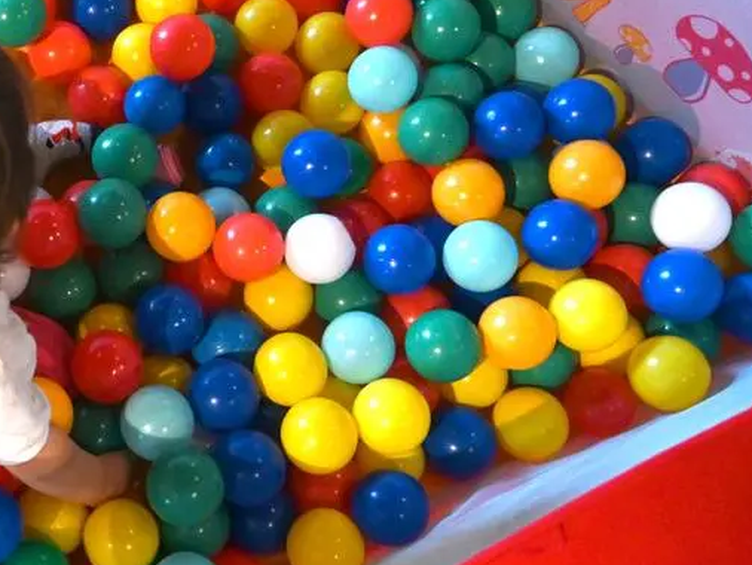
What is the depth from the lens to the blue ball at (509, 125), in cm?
122.9
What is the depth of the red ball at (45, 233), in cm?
114.9
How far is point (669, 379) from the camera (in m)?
1.10
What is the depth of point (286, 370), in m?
1.14
